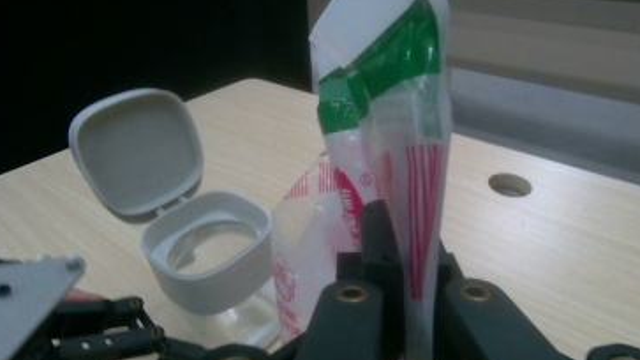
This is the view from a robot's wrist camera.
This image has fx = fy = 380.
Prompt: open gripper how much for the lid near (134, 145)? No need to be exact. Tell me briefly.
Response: The lid near (134, 145) is roughly 7 cm across.

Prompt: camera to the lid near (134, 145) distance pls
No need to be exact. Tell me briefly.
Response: The range from the camera to the lid near (134, 145) is 24 cm.

